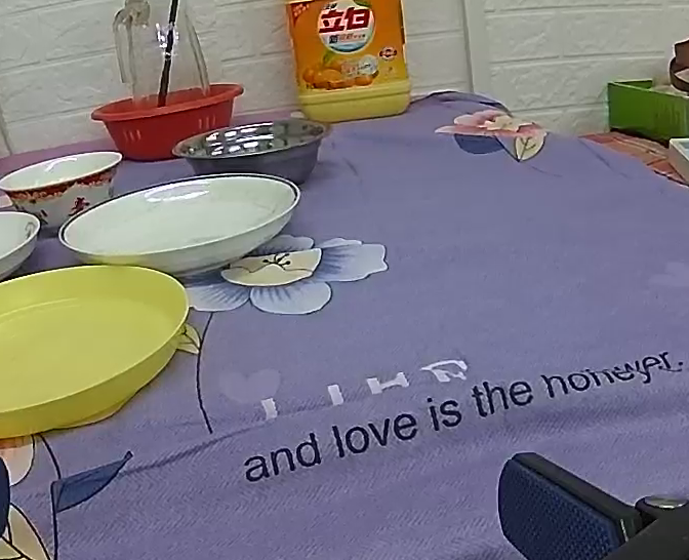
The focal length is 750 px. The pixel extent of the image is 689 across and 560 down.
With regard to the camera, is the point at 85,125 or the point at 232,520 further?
the point at 85,125

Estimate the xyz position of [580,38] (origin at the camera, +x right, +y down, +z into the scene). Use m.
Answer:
(0.361, -0.357, 1.072)

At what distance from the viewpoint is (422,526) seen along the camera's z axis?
248 millimetres

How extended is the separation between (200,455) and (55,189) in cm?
36.6

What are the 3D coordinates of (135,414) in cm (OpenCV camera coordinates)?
(-9.5, 6.3, 34.0)

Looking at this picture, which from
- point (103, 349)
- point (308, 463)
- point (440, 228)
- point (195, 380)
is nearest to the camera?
point (308, 463)

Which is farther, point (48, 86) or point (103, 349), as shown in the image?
point (48, 86)

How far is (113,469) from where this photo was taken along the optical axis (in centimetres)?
29.1

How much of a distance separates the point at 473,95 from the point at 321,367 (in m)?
0.71

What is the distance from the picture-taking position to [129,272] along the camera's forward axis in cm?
45.6

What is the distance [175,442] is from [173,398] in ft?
0.14

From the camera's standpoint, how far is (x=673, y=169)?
849mm

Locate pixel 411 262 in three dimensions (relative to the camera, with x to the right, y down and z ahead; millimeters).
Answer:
(42, -11, 473)

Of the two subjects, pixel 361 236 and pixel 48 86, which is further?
pixel 48 86

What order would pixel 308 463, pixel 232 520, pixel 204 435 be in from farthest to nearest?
pixel 204 435
pixel 308 463
pixel 232 520

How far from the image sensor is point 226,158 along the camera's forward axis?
2.016 feet

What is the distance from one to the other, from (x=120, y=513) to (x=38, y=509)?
35 millimetres

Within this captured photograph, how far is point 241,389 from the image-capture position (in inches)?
13.88

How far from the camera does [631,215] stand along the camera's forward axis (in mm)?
506

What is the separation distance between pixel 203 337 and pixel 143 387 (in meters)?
0.06

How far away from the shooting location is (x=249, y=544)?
24.6 centimetres

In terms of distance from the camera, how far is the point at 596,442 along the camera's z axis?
277mm

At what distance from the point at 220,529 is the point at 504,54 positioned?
3.110 ft
